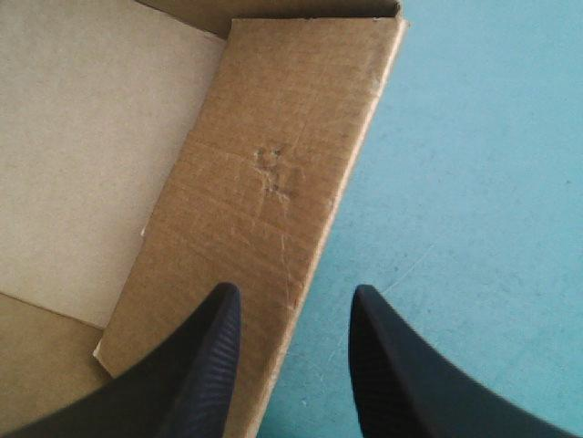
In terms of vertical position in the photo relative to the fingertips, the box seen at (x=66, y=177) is further up.
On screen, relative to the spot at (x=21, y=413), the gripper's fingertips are higher.
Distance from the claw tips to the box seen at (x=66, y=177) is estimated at 181 millimeters.
